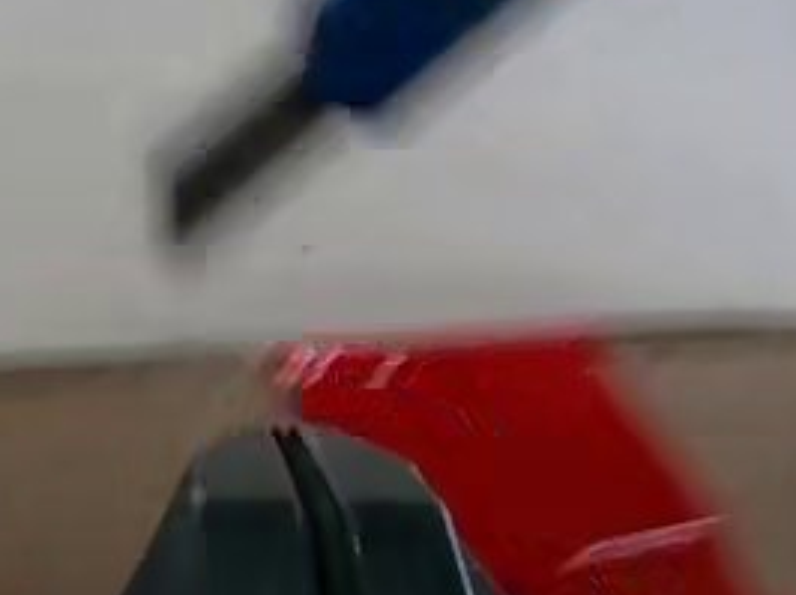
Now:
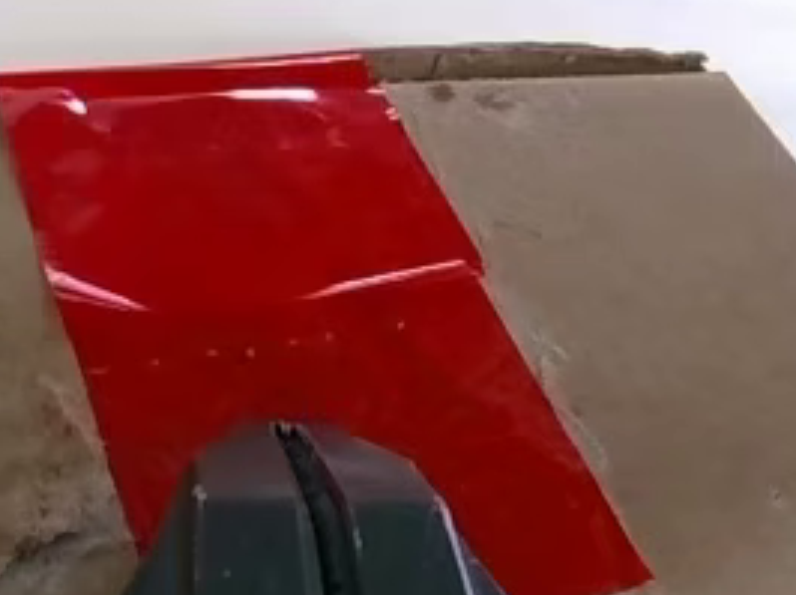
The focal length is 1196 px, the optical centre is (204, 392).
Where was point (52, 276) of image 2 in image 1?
hidden
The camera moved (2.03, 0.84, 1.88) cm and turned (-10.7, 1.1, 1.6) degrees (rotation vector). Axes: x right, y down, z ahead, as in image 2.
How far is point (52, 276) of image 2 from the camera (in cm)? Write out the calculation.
In image 1: hidden, so can't triangulate
Depth ~ 11.8 cm
